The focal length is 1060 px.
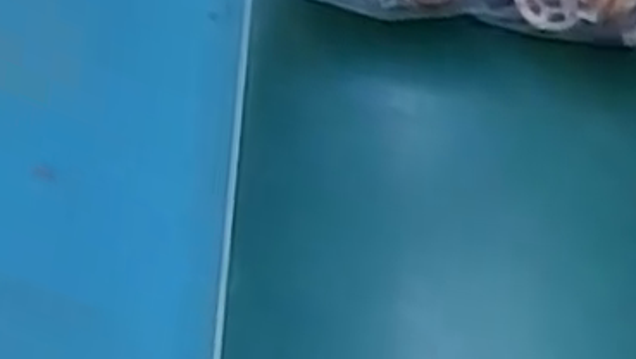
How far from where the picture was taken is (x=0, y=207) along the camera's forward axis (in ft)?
6.717

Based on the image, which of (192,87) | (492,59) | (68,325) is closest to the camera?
(492,59)

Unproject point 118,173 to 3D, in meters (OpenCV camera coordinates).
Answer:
(-0.349, -0.010, 1.923)

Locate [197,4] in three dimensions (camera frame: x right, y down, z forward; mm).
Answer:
(-188, -276, 1723)

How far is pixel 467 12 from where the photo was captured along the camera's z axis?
0.502m

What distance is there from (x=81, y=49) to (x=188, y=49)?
0.209 metres

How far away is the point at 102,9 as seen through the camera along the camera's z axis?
1.793 metres

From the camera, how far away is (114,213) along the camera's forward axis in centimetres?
196.4

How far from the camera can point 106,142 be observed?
1.901 metres

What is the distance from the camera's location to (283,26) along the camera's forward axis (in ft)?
1.683

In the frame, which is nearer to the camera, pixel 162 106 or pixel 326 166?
pixel 326 166

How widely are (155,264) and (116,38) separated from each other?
0.411 meters

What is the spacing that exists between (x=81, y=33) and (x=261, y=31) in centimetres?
137.2

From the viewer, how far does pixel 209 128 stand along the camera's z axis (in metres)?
1.793

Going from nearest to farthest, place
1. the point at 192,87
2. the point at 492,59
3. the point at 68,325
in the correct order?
the point at 492,59 → the point at 192,87 → the point at 68,325

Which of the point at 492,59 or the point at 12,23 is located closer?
the point at 492,59

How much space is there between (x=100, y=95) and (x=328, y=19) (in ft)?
4.692

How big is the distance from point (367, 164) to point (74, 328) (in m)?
1.560

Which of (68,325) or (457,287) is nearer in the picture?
(457,287)

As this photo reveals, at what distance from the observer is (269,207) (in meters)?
0.564

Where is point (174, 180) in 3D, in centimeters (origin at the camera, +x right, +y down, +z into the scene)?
(-23.9, 0.2, 183.5)

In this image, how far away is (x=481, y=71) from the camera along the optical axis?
1.657 ft

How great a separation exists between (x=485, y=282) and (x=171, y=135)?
134.9 cm
